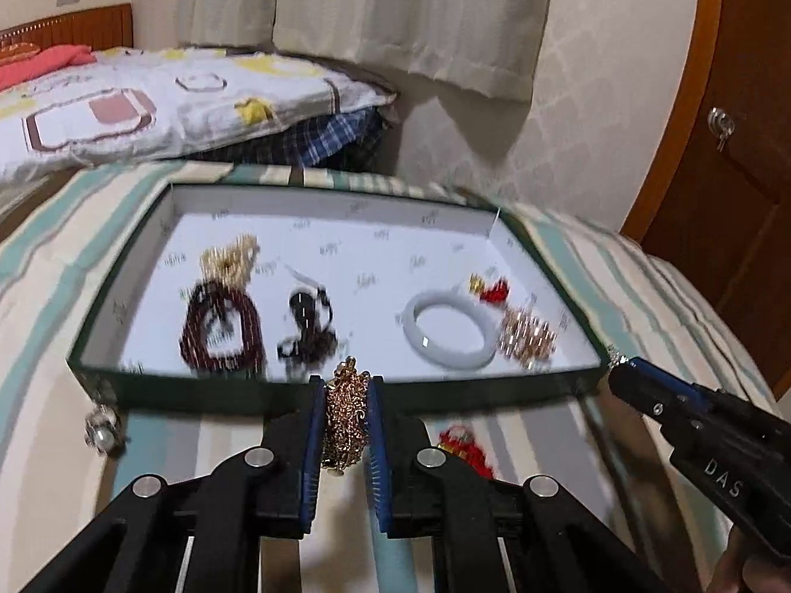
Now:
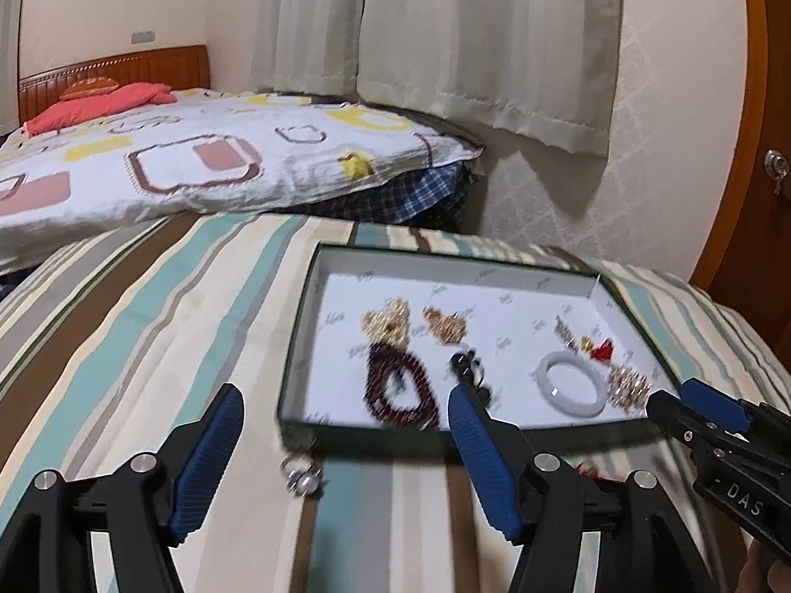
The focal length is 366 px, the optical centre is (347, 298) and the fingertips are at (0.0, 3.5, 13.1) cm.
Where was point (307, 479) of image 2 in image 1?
[100, 434]
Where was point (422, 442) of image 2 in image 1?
[239, 394]
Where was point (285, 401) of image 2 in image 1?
[88, 346]
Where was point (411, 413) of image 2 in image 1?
[231, 360]
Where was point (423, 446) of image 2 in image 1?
[241, 398]
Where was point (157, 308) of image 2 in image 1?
[15, 264]
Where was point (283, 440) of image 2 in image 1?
[87, 391]
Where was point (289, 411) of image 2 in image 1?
[99, 358]
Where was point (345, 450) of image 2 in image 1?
[155, 403]
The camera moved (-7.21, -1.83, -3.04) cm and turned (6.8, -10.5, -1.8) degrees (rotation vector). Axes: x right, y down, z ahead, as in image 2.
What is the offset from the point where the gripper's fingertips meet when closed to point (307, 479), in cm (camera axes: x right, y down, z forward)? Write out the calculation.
Match in image 1: (100, 434)
Lens distortion: too large to triangulate
Estimated depth ≈ 17.7 cm
Right of the camera ≈ -2.1 cm
Down from the camera ≈ 9.7 cm
Offset = (right, down, depth) - fingertips = (-2.1, 9.7, 17.7) - (0.0, 3.5, 13.1) = (-2.1, 6.2, 4.6) cm
Would closing now pinch that exact spot? no
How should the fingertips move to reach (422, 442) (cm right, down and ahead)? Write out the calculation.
Match in image 1: (239, 394)
Lens distortion: too large to triangulate
Estimated depth ≈ 19.1 cm
Right of the camera ≈ 4.2 cm
Down from the camera ≈ 8.1 cm
Offset = (right, down, depth) - fingertips = (4.2, 8.1, 19.1) - (0.0, 3.5, 13.1) = (4.2, 4.6, 6.0) cm
Would closing now pinch that exact spot? no
